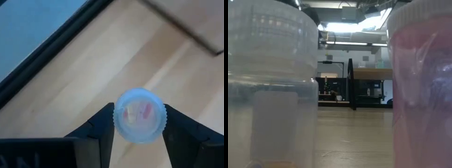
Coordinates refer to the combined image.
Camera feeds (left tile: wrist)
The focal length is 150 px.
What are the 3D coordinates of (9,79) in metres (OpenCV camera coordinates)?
(-0.160, -0.007, 0.251)

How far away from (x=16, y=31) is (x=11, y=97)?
0.120 meters

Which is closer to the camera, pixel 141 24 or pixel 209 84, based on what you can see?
pixel 209 84

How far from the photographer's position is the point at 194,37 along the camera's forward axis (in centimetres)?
24.4

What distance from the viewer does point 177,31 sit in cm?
25.0

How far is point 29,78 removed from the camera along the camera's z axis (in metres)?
0.262

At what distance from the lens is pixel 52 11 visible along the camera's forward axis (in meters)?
0.284

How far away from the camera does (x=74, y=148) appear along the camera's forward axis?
0.039m

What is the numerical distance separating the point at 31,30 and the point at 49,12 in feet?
0.152

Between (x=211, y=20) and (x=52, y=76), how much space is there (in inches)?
11.40

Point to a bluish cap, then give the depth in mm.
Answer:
(138, 115), 87 mm

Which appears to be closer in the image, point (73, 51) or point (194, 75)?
point (194, 75)

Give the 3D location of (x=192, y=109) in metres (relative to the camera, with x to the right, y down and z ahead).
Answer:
(0.124, 0.040, 0.223)

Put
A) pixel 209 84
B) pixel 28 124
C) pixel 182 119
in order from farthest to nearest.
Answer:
pixel 28 124, pixel 209 84, pixel 182 119

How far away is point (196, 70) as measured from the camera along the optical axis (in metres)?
0.233

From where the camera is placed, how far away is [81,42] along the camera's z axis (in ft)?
0.875

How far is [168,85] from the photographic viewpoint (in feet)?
0.769

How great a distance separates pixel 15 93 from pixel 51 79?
0.063m
